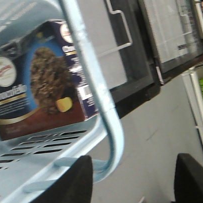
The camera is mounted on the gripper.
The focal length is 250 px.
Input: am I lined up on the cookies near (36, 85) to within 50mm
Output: No.
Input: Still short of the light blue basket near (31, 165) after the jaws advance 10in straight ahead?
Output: No.
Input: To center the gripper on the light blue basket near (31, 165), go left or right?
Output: Pretty sure it's left.
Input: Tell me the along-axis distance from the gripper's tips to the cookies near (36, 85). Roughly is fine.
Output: Approximately 20cm.
